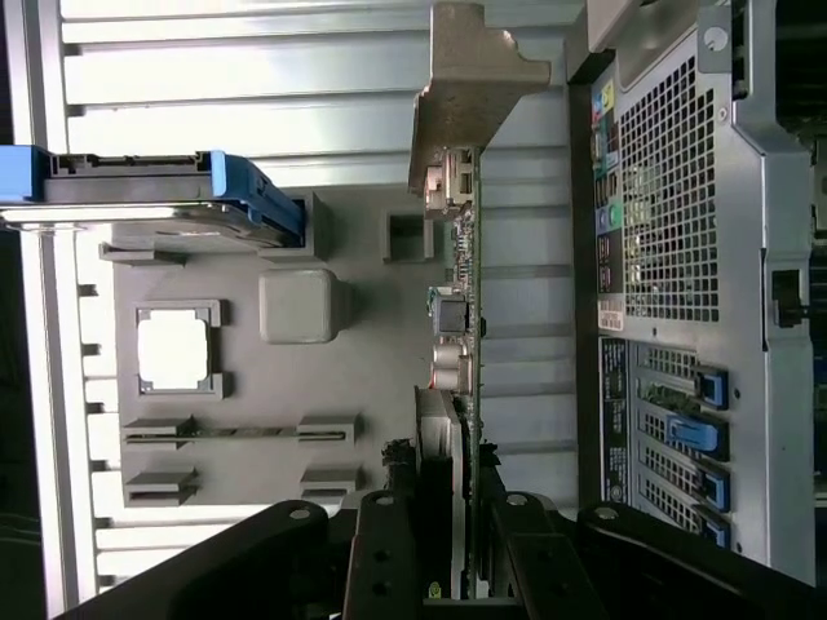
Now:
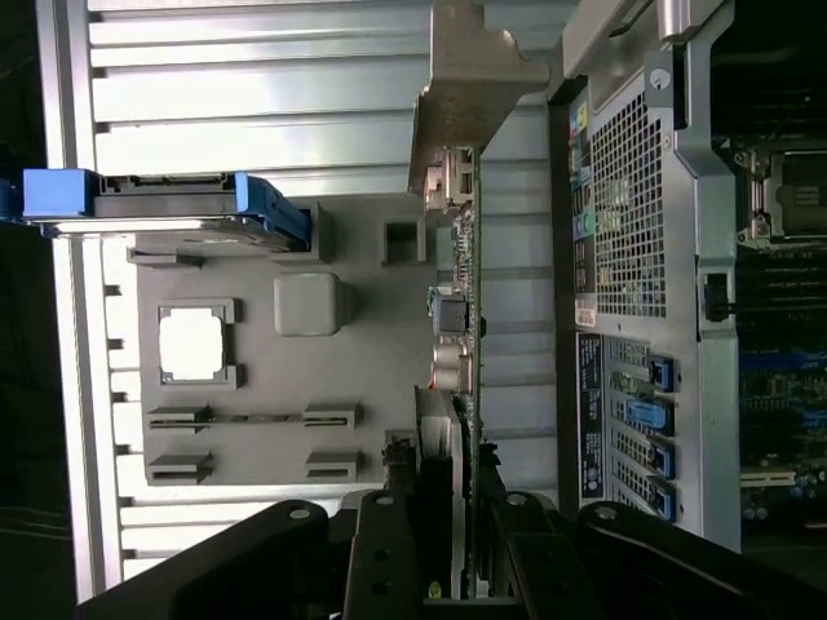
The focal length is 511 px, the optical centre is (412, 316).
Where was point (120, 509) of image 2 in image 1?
[96, 531]
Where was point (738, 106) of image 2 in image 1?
[779, 86]
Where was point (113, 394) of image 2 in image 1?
[87, 405]
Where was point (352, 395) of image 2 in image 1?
[351, 407]
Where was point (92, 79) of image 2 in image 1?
[64, 57]
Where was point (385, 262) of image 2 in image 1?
[388, 259]
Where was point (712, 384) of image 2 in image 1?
[782, 402]
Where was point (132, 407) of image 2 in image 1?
[109, 419]
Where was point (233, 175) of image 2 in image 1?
[209, 153]
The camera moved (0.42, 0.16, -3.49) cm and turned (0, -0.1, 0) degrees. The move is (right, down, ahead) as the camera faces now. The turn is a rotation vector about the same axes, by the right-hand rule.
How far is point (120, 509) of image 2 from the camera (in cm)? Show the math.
Match in image 1: (96, 531)
Lens distortion: small
Without the rotation = (96, 531) rotated by (0, 0.1, 0) degrees = (97, 531)
Disparity in x = 97 - 120 = -23 px
Pixels from centre = 97 - 412 = -315 px
Depth = (focal length * move right - pixels from centre * move ahead) / disparity = (511 * 0.42 - (-315) * (-3.49)) / (-23) = (214.62 - 1099.35) / (-23) = -884.73 / (-23) = 38.5 cm
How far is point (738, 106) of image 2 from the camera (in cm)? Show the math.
Match in image 1: (779, 86)
Lens distortion: small
Without the rotation = (779, 86) rotated by (0, 0.1, 0) degrees = (780, 86)
Disparity in x = 780 - 738 = 42 px
Pixels from centre = 780 - 412 = 368 px
Depth = (focal length * move right - pixels from centre * move ahead) / disparity = (511 * 0.42 - 368 * (-3.49)) / 42 = (214.62 - (-1284.32)) / 42 = 1498.94 / 42 = 35.7 cm
